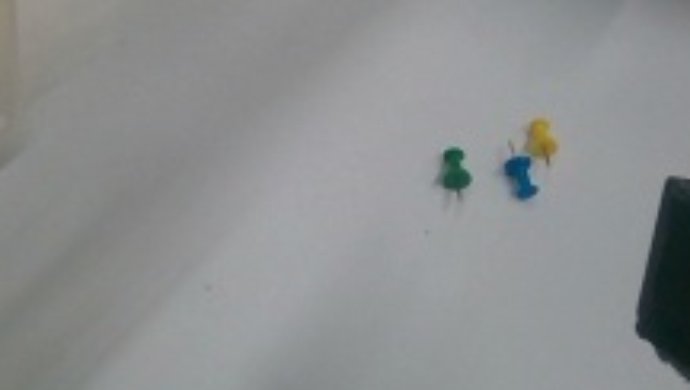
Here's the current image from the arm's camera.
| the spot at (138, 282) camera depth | 7 in |
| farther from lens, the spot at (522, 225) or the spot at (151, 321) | The spot at (522, 225) |
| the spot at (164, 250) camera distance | 8 in |
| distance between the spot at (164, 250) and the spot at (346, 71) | 4 in |
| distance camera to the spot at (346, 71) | 10 in |
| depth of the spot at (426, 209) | 9 in |
